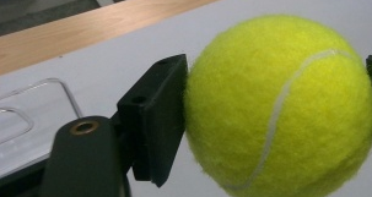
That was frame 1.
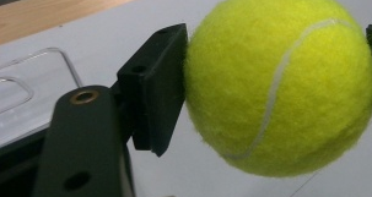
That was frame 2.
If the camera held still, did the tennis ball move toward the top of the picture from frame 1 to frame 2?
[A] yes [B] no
[A]
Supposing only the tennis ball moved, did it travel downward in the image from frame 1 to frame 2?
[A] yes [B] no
[B]
